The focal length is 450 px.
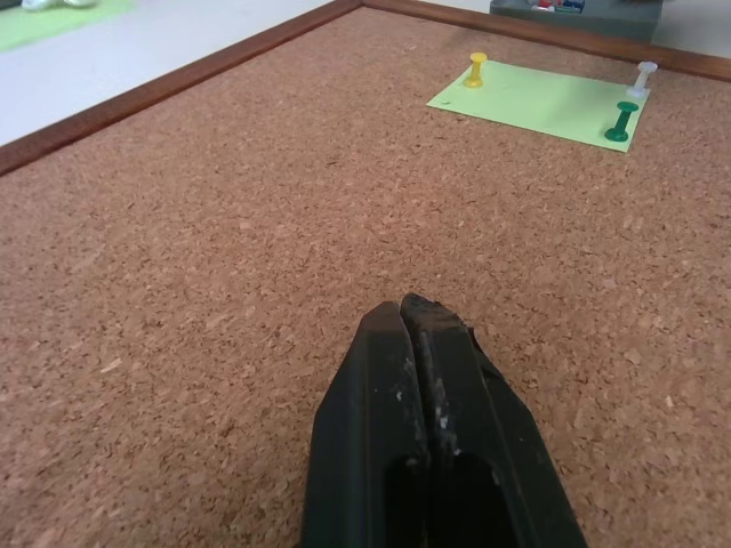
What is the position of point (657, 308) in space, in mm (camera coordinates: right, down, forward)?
(72, 7, 108)

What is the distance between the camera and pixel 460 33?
0.23 meters

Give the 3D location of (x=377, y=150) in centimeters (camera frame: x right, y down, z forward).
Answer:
(0.4, -4.6, 16.0)

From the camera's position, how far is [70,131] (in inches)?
7.20

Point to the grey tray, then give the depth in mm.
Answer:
(616, 17), 246 mm

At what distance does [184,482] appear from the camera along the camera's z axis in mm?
86

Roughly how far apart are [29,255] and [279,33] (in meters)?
0.17

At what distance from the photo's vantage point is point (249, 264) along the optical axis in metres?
0.12

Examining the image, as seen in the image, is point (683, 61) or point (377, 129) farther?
point (683, 61)

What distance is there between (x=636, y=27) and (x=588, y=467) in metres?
0.26

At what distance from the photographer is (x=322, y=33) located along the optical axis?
0.791 feet

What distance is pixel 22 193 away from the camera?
0.15 metres

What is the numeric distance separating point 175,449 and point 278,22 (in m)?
0.29

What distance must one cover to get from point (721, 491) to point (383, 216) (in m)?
0.10

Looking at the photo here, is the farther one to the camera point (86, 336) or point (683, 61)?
point (683, 61)

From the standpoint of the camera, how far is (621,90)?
18.0 cm

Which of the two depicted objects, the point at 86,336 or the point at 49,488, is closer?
the point at 49,488

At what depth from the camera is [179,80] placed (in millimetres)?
207
